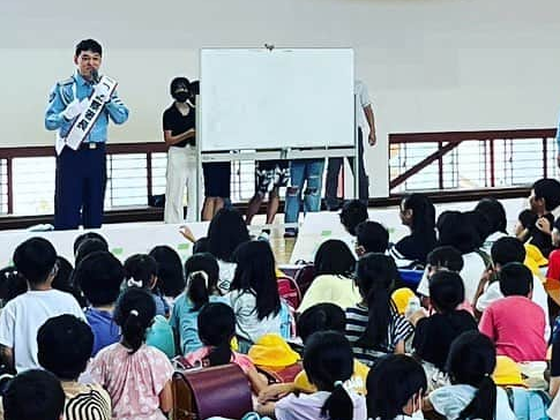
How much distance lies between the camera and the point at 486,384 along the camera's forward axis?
416 cm

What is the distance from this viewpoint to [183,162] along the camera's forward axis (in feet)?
37.5

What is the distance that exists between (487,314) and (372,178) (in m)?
8.74

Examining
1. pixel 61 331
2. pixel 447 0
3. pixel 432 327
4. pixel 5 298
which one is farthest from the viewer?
pixel 447 0

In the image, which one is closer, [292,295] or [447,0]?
[292,295]

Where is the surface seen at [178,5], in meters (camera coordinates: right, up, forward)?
(-0.96, 1.94, 13.06)

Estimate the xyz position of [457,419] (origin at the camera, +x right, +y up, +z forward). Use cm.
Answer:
(53, -62, 416)

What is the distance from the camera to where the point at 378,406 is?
12.4ft

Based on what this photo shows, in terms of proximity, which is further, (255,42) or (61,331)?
(255,42)

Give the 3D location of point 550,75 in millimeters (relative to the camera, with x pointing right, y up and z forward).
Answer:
(2973, 1482, 15403)

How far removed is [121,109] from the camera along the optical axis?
9820 millimetres

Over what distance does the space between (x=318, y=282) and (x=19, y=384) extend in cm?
285

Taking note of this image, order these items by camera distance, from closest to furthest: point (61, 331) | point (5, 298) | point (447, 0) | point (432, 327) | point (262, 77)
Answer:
point (61, 331) < point (432, 327) < point (5, 298) < point (262, 77) < point (447, 0)

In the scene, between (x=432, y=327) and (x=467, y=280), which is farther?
(x=467, y=280)

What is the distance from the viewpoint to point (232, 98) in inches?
446

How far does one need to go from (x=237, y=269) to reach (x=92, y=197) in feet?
14.1

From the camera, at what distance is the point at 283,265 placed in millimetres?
8845

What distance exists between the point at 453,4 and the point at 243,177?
2976mm

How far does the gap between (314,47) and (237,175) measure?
1.68 meters

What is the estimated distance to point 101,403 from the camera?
4.16m

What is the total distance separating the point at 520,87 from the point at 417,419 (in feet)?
38.5

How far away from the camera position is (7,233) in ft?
29.2

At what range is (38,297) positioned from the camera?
5162mm
